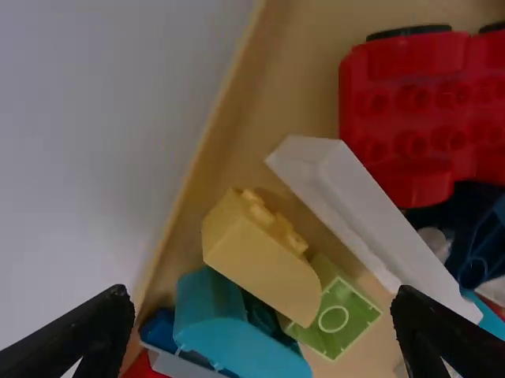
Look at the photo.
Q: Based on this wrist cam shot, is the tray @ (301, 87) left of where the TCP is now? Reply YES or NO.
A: NO
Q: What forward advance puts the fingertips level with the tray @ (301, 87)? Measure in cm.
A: 5.3 centimeters
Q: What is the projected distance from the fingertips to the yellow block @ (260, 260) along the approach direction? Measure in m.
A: 0.011 meters
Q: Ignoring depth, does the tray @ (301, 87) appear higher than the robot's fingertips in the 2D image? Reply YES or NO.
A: YES
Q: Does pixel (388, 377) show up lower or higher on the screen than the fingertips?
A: lower
